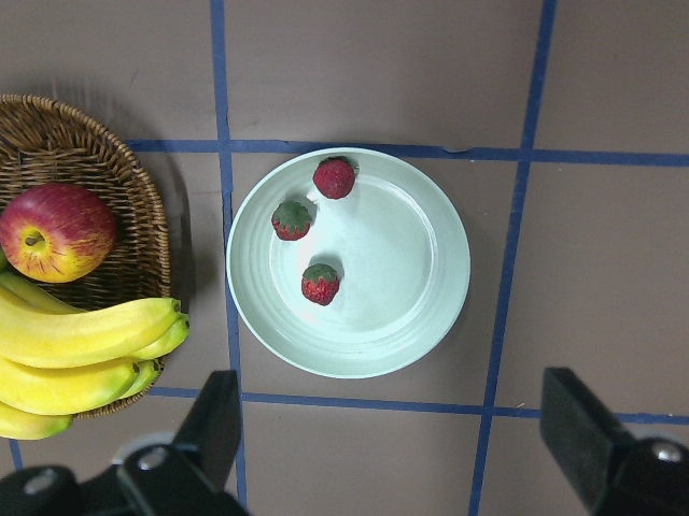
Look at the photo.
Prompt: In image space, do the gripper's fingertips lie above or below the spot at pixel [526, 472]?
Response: Above.

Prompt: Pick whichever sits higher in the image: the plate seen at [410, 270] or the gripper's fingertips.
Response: The plate seen at [410, 270].

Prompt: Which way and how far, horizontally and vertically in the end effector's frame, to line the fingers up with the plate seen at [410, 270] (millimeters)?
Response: Right 31 mm / down 27 mm.

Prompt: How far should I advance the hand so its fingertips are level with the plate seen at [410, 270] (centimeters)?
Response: 26.2 cm.

